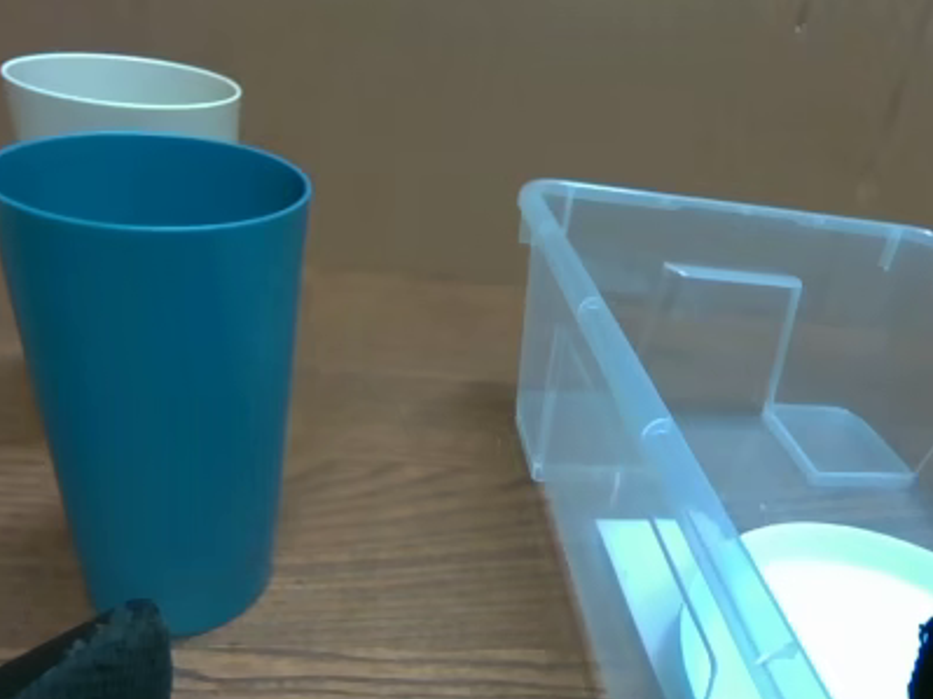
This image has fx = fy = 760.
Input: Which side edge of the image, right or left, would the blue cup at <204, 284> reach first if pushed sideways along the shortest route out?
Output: Left.
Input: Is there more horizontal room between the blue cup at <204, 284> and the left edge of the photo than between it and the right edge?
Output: No.
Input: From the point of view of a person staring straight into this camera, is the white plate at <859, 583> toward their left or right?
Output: Left.
